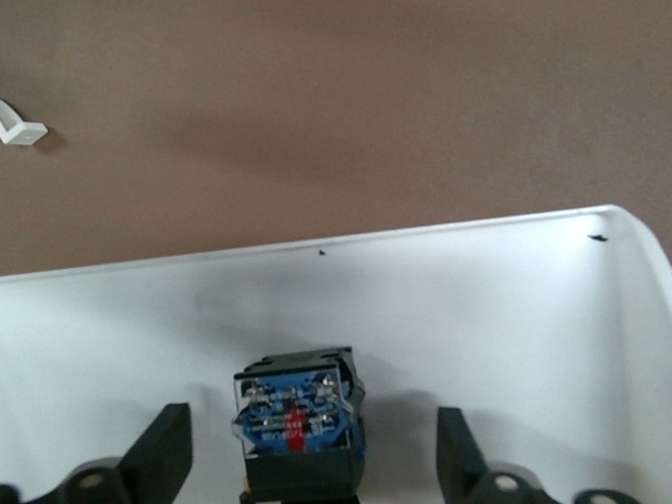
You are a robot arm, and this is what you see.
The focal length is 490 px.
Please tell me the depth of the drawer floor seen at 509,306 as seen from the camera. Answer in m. about 0.161 m
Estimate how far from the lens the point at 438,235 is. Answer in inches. about 6.3 in
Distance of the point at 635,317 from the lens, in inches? about 5.7 in
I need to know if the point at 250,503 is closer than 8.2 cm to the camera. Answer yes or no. no
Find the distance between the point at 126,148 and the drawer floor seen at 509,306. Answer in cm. about 35.5 cm
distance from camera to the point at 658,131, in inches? about 13.1 in
